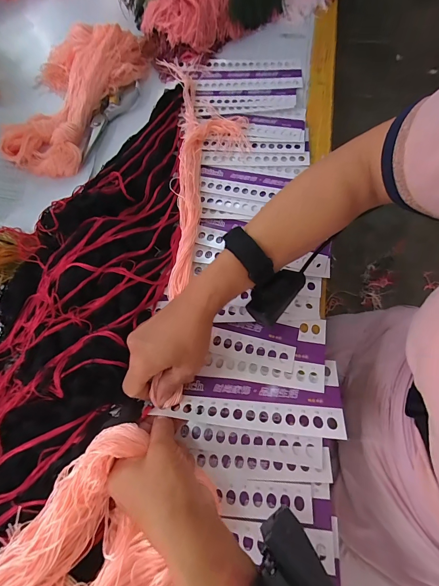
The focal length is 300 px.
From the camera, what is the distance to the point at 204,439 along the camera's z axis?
0.340 meters

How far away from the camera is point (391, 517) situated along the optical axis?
1.089ft

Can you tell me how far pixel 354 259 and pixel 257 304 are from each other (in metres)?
0.983

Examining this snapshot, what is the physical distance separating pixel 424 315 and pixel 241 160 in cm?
35.0

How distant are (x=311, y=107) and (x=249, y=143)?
139 mm

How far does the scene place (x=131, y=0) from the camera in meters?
0.611

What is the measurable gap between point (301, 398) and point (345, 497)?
0.155 metres

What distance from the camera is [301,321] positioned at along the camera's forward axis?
0.370m

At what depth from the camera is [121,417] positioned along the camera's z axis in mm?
331

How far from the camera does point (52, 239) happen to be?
419 mm

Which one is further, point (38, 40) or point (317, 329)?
point (38, 40)

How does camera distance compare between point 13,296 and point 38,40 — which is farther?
point 38,40

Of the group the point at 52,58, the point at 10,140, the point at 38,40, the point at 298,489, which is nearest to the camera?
the point at 298,489

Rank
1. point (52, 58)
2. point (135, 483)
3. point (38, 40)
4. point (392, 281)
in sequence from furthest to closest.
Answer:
point (392, 281), point (38, 40), point (52, 58), point (135, 483)

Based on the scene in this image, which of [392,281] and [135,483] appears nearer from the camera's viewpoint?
[135,483]

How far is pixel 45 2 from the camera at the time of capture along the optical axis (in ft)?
2.499

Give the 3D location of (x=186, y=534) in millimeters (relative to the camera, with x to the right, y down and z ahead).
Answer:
(-23, 171, 230)

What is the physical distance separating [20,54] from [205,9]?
1.966 feet

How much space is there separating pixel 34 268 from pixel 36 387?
6.10 inches

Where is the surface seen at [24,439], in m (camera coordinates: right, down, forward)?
(-0.198, 0.148, 0.324)

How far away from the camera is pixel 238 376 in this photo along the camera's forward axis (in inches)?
13.97

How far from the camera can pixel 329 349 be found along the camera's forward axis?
44.4 cm

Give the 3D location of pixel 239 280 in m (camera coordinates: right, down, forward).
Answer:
(0.020, -0.014, 0.299)
